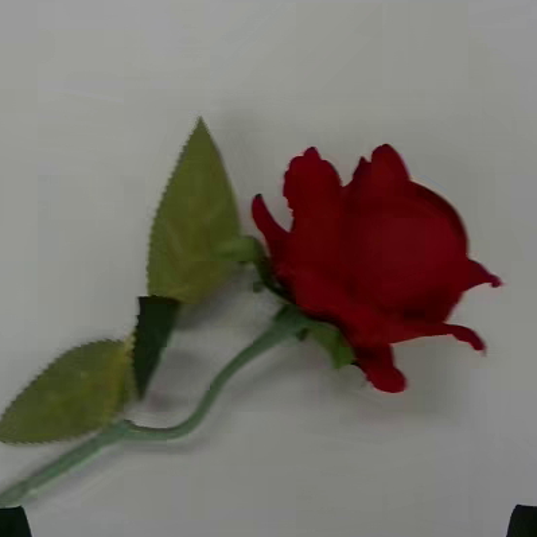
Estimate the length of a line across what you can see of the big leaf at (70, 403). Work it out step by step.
Real size ~ 3.1 cm
Edges: (43, 373), (95, 430)
Apparent size = sqrt((95 - 43)**2 + (430 - 373)**2) = 77 px
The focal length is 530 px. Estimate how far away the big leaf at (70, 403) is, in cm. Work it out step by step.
Distance = focal length * real size / apparent size = 530 * 3.1 / 77 = 21.3 cm
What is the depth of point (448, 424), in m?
0.23
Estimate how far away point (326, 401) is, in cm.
22.1
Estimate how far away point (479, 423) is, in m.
0.23
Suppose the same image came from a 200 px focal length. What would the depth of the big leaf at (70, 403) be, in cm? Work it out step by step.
Distance = focal length * real size / apparent size = 200 * 3.1 / 77 = 8.1 cm
